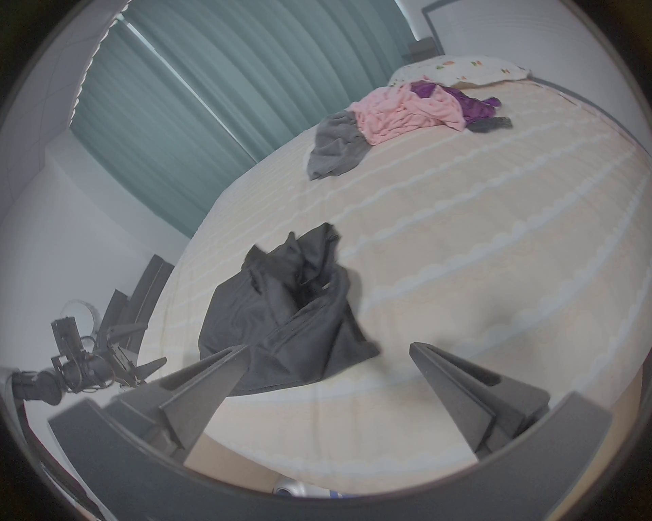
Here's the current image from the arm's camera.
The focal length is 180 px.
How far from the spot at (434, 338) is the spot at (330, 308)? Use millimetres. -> 97 mm
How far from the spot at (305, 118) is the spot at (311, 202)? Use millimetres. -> 1347 mm
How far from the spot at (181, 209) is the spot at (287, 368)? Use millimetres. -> 2566 mm
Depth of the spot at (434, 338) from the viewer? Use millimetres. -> 126 mm
